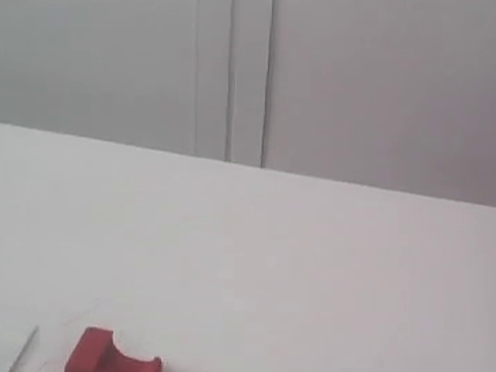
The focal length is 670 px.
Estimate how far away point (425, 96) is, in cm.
81.3
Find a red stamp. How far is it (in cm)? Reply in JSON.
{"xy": [107, 364], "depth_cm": 42.7}
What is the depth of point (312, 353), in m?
0.478
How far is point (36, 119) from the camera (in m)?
0.899
